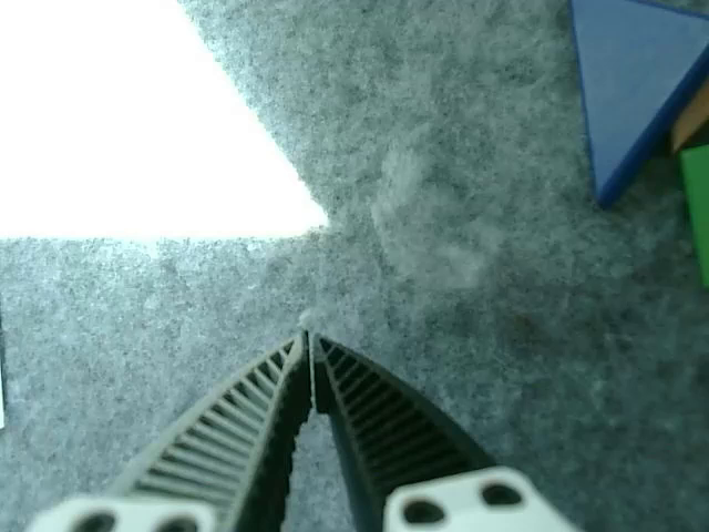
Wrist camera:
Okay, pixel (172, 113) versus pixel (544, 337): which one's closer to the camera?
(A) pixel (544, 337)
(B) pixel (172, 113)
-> A
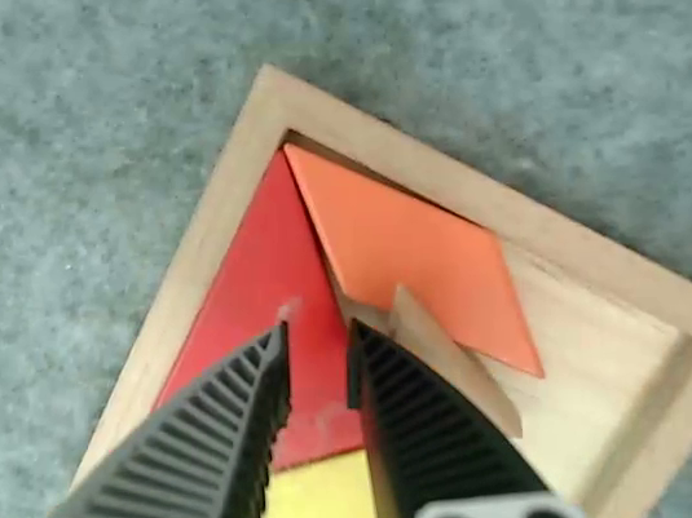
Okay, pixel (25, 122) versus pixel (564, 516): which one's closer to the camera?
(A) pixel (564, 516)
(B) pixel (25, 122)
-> A
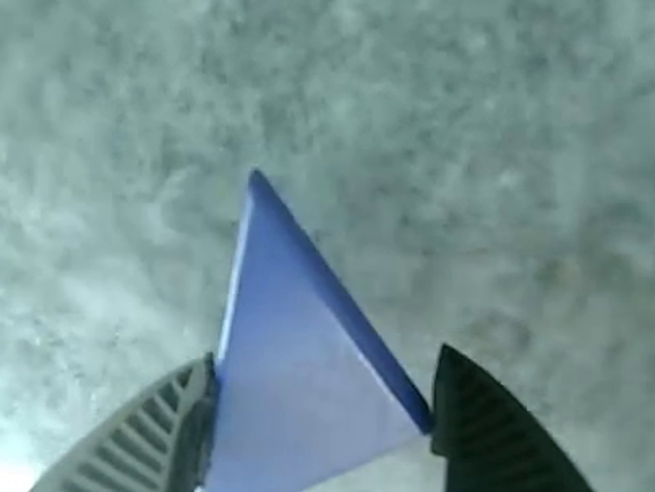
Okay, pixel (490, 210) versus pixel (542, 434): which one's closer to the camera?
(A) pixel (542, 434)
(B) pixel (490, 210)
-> A
